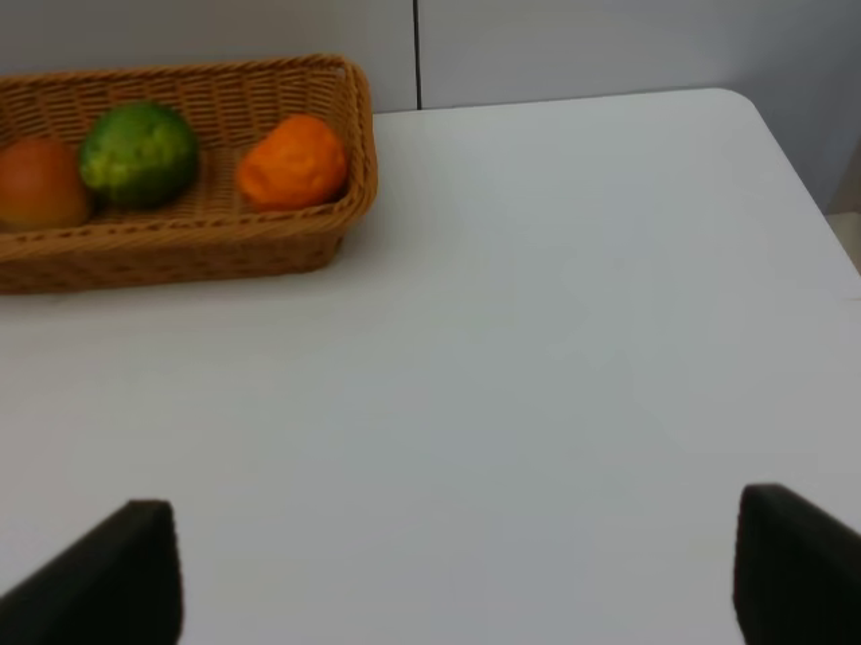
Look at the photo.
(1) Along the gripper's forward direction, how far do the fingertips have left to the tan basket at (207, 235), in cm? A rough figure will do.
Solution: 37 cm
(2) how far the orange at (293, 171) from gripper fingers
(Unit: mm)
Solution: 425 mm
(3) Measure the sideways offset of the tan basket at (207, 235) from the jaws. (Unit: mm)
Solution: 134 mm to the left
